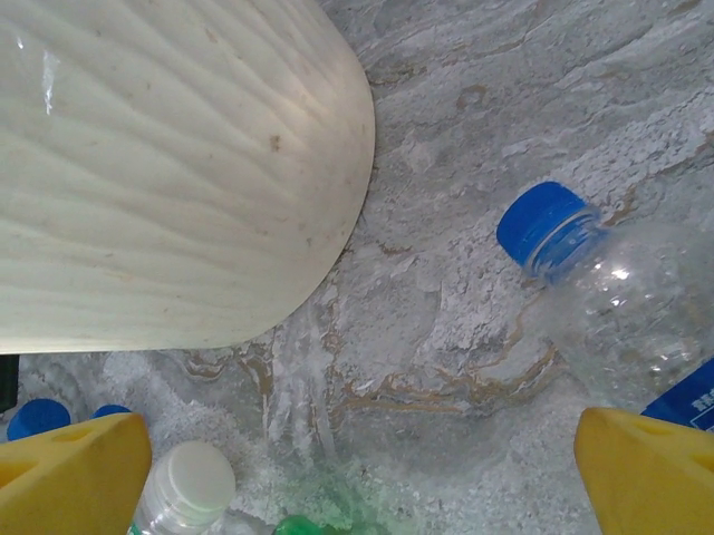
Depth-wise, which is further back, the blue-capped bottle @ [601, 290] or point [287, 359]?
point [287, 359]
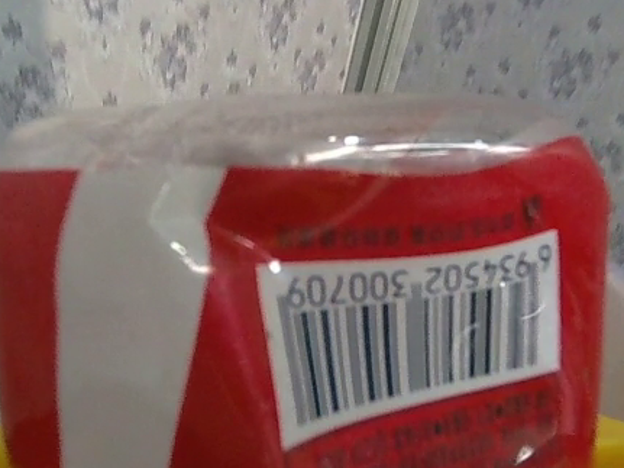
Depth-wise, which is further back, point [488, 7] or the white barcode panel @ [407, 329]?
point [488, 7]
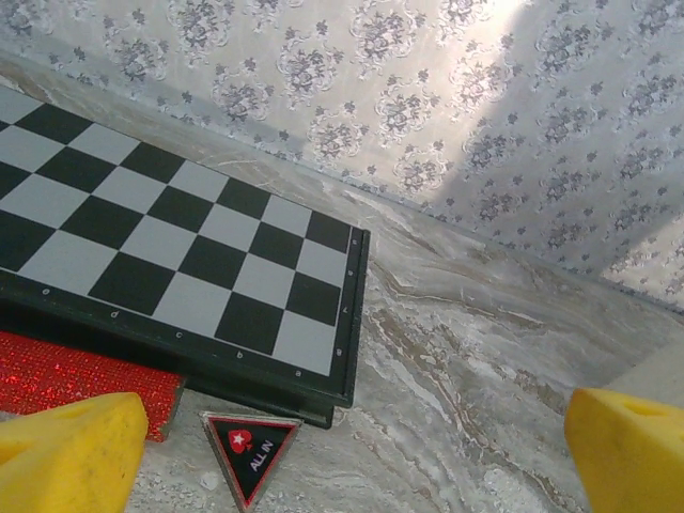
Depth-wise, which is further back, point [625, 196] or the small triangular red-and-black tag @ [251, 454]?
point [625, 196]
